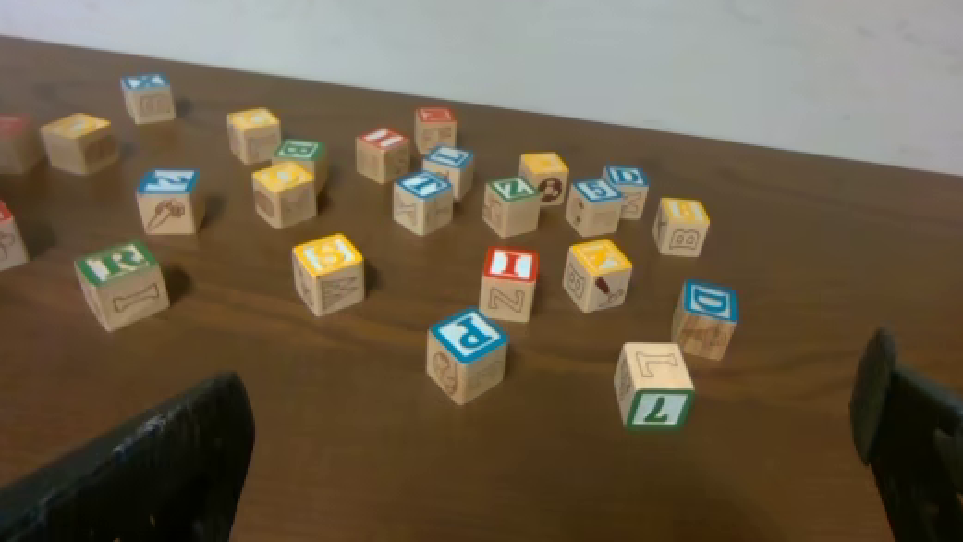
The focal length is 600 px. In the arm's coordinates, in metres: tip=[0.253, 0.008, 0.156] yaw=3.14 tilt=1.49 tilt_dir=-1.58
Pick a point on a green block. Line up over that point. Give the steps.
Green block: at (653, 385)
Spot straight below the gripper: below the picture
Gap right in the picture ≈ 0.065 m
Gap up in the picture ≈ 0.141 m
Picture right, in the arm's axes = (cos(yaw), sin(yaw)) = (cos(3.14), sin(3.14)) = (-1.000, 0.002)
Picture up, in the arm's axes = (-sin(yaw), cos(yaw)) = (-0.002, -1.000)
Move = gap right × picture right + gap up × picture up = 0.065 × (-1.000, 0.002) + 0.141 × (-0.002, -1.000) = (-0.065, -0.141) m
Goal = tip + move = (0.253, 0.008) + (-0.065, -0.141) = (0.188, -0.133) m
Distance to move = √((-0.065)² + (-0.141)²) = 0.155 m
Already lined up (within 0.02 m)? 0.155 ≥ 0.02, so no
